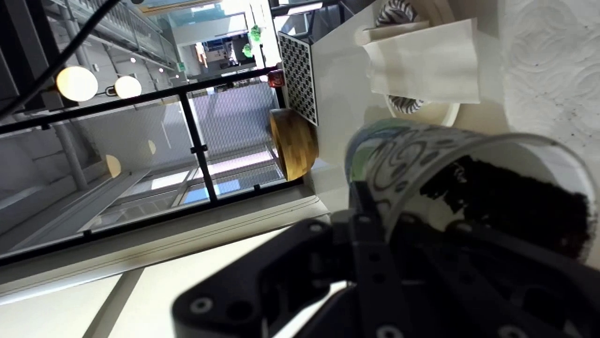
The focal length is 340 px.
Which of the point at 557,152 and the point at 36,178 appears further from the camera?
the point at 36,178

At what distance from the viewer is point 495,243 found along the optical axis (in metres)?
0.110

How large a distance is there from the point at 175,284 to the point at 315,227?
1318 millimetres

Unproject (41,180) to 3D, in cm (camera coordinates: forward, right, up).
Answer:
(234.5, -177.6, -7.1)

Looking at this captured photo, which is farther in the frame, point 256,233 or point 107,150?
point 107,150

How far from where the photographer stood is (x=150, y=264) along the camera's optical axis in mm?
1470

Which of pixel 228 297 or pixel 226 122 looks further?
pixel 226 122

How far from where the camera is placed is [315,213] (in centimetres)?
161.8

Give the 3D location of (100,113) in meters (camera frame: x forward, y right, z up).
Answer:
(1.519, -0.894, 0.250)

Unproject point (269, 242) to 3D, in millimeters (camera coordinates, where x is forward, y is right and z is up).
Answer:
(112, -11, -24)

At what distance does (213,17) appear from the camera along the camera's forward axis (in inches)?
215.20

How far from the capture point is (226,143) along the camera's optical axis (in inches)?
122.97

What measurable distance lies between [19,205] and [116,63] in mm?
2686

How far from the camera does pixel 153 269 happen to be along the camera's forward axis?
1427 millimetres

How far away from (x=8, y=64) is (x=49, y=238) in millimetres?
1518

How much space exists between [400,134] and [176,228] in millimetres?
1537

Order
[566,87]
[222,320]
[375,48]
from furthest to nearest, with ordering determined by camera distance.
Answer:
[375,48] → [566,87] → [222,320]

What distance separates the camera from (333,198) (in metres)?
1.317

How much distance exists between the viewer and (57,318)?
3.977 ft

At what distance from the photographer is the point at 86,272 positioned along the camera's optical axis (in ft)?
4.655

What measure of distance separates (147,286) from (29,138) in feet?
5.610

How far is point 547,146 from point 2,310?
1850mm

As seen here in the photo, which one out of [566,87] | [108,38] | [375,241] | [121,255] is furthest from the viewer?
[108,38]
